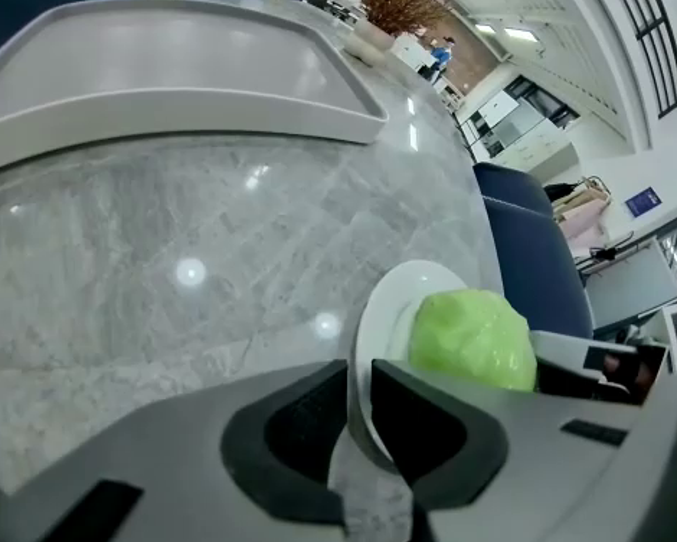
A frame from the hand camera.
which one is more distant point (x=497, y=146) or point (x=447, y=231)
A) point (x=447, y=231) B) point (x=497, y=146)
B
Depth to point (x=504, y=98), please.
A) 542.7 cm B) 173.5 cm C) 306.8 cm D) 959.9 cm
C
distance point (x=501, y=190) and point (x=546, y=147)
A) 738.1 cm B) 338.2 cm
B
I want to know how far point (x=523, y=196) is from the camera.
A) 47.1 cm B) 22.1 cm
A
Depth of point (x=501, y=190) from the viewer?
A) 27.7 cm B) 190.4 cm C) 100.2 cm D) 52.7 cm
D
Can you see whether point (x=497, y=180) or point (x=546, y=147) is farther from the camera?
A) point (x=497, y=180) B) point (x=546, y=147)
B
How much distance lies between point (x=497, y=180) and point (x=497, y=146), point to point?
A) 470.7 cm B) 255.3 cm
A
